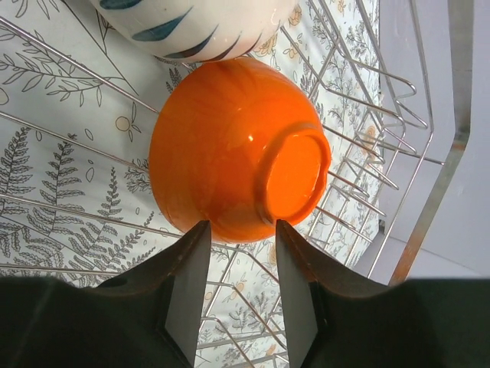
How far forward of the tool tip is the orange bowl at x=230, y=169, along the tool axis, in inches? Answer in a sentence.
The axial distance from the jaws to the orange bowl at x=230, y=169 is 0.5 in.
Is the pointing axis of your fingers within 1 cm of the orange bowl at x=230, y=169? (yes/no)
no
